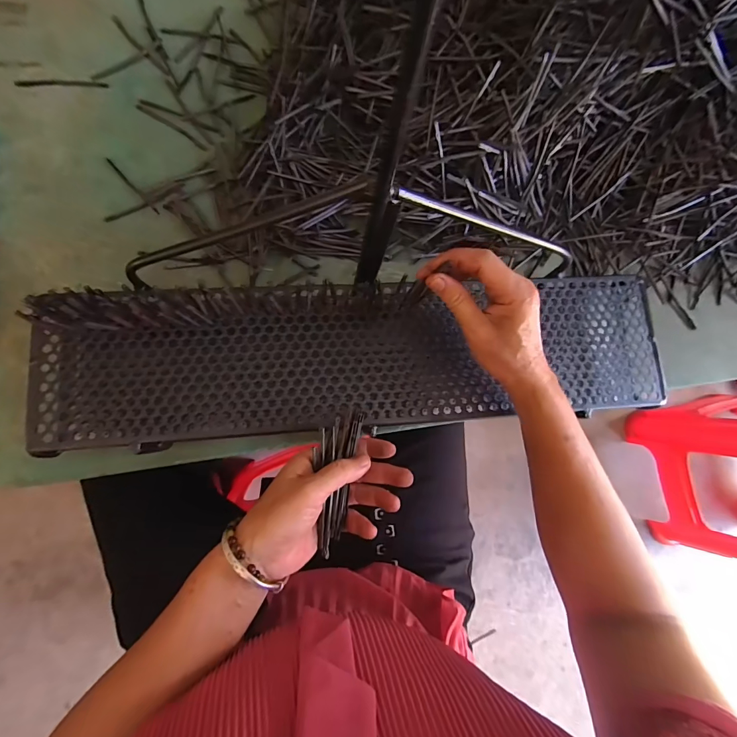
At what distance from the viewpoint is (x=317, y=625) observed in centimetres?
27.5

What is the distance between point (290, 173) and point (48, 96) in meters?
0.307

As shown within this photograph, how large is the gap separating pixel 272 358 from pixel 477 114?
1.209 ft

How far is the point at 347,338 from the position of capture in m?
0.365

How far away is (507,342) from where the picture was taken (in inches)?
11.35

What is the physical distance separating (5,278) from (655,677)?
686mm

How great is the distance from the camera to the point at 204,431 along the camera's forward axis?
334mm

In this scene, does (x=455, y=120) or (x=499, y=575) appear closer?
(x=455, y=120)

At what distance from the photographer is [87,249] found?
420 mm

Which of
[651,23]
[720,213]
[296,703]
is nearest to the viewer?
[296,703]

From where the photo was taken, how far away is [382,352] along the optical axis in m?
0.362

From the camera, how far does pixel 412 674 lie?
24.3cm

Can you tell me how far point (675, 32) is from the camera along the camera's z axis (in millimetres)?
387

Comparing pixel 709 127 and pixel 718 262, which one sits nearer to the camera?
pixel 709 127

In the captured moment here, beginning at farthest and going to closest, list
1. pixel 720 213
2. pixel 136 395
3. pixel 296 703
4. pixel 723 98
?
pixel 720 213 > pixel 723 98 > pixel 136 395 > pixel 296 703

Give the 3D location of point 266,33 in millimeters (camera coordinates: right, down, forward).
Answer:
(-133, -436, 487)

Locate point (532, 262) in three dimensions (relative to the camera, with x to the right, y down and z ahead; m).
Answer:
(0.212, -0.137, 0.484)

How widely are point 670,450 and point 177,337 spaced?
126.3 cm

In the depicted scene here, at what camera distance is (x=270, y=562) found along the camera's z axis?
0.271 m

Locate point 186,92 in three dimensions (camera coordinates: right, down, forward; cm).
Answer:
(-22.6, -34.3, 46.5)

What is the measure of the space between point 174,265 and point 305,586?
0.383m

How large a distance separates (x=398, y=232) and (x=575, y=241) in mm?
234

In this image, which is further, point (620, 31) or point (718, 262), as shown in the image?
point (718, 262)
